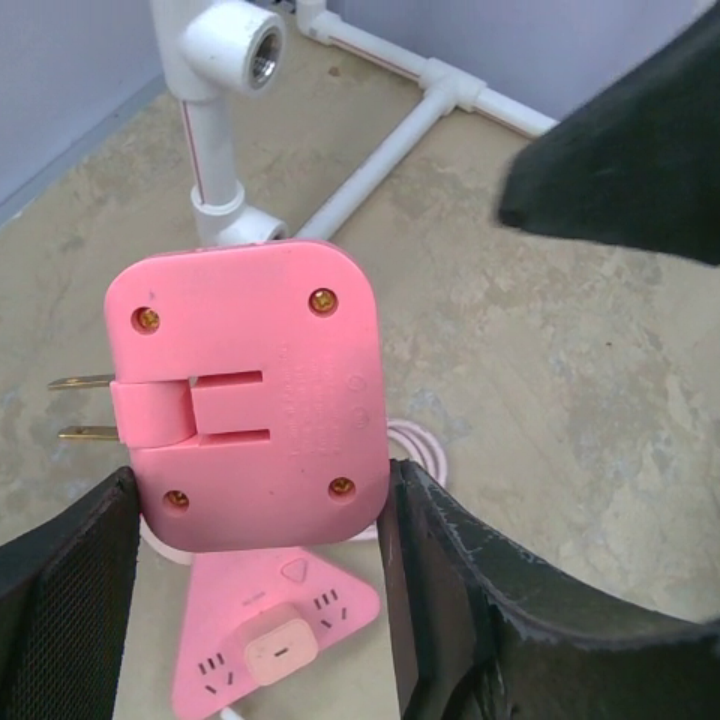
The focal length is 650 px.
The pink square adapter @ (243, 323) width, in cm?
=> 5.4
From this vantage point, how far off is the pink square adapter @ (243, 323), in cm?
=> 12.5
